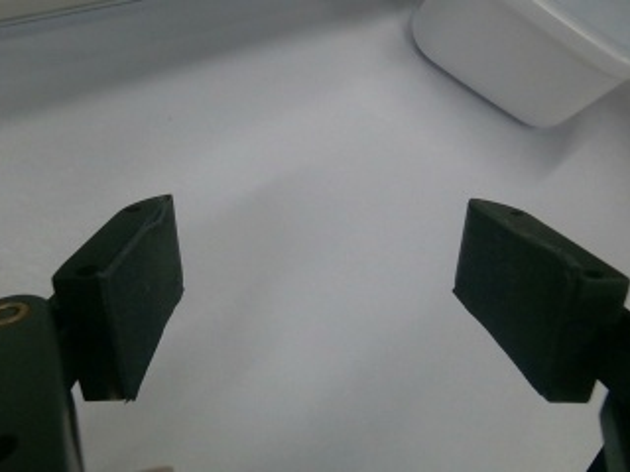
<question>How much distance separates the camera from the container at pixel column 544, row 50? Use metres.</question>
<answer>0.248 m.</answer>
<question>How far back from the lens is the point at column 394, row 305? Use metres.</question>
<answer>0.189 m.</answer>
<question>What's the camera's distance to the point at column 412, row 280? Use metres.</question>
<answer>0.198 m.</answer>
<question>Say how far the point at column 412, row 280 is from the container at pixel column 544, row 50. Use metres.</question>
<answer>0.160 m.</answer>
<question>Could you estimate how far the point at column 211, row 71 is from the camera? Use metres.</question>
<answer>0.203 m.</answer>
